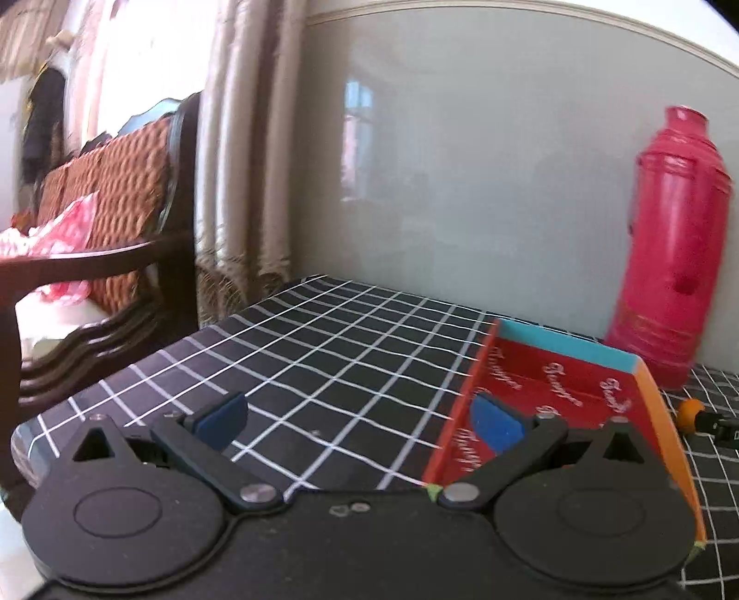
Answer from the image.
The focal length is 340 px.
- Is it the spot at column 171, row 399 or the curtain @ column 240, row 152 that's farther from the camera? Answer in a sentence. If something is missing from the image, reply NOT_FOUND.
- The curtain @ column 240, row 152 is deeper.
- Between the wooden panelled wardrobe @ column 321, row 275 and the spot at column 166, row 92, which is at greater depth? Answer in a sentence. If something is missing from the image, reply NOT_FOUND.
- NOT_FOUND
